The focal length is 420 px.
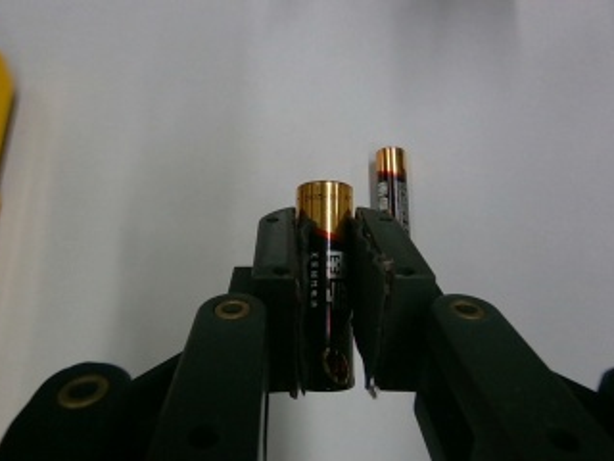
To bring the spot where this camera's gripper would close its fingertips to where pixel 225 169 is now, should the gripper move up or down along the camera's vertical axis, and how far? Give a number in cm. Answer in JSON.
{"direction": "up", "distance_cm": 3.9}

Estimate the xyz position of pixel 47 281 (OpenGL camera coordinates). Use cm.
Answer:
(-13.1, -2.6, -20.2)

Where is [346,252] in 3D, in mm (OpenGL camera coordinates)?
(9, -5, -97)

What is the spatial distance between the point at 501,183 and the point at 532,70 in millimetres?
67

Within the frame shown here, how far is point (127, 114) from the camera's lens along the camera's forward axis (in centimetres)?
22.7

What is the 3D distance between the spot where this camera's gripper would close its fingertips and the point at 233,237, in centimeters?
10.0

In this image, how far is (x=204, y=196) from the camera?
0.694ft

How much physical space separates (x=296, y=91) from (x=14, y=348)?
0.193m

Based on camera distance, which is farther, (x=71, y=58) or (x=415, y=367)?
(x=71, y=58)

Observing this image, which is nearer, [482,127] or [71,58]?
[482,127]

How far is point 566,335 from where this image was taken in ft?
0.618

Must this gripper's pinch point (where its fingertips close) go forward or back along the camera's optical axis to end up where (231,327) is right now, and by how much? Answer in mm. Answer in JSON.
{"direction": "back", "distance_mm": 49}

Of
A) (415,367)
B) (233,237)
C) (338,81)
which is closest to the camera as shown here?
(415,367)

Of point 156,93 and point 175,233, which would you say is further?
point 156,93

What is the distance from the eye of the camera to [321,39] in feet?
0.769

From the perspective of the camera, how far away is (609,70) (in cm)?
22.2

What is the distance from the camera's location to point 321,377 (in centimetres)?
9.0

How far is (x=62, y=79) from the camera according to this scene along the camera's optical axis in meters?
0.235

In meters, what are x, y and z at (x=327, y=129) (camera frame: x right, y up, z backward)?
(0.010, 0.053, -0.219)

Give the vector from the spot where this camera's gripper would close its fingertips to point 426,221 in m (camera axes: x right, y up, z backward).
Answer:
(0.054, 0.012, -0.090)

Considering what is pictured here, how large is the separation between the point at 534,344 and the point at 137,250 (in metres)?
0.190

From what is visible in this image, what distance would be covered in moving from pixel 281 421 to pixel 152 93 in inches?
7.25

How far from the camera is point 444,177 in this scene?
20.9 centimetres

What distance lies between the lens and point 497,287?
0.639 ft

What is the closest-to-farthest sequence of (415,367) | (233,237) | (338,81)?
(415,367) < (233,237) < (338,81)

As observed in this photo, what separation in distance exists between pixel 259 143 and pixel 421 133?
0.273ft

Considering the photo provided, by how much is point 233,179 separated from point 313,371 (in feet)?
0.463
